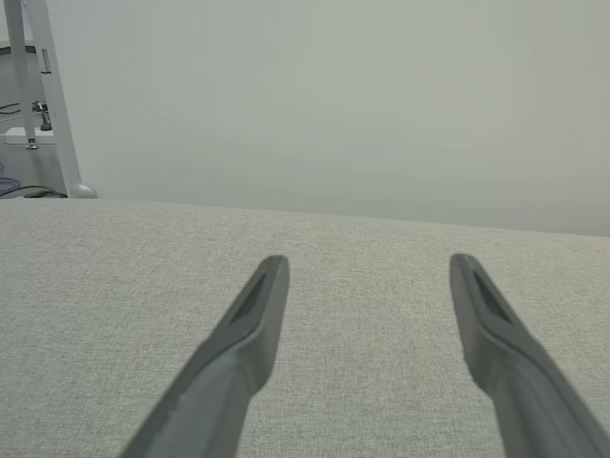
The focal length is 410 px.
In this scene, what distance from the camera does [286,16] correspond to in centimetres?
57.6

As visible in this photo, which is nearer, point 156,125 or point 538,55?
point 538,55

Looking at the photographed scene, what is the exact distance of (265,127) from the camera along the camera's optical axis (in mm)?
659

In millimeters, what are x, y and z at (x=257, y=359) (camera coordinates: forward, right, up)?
(81, -9, -25)

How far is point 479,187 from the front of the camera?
671 millimetres

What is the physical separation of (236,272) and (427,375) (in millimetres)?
170

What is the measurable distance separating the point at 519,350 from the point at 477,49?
1.988 feet

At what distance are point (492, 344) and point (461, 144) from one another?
62.4 cm

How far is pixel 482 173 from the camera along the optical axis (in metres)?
0.658

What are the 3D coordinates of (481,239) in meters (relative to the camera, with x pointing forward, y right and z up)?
(0.432, 0.194, -0.011)

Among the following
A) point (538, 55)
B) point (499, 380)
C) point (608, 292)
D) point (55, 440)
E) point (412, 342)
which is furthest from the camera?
point (538, 55)

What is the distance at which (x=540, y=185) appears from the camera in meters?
0.657

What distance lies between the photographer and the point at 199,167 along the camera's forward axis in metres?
0.706

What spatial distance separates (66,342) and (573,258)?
45.7cm

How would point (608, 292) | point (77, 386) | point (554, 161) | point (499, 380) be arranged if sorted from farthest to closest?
point (554, 161), point (608, 292), point (77, 386), point (499, 380)

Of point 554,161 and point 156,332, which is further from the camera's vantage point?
point 554,161

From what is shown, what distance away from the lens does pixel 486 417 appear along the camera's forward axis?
22.9cm

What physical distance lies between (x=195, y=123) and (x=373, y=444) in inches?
22.53

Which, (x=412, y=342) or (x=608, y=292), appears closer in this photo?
(x=412, y=342)

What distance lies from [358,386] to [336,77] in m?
0.484

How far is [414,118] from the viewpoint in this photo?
24.62 inches

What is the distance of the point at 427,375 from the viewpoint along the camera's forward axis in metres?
0.255

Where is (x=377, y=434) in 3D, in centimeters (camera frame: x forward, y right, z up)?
(22.0, 4.0, -11.3)
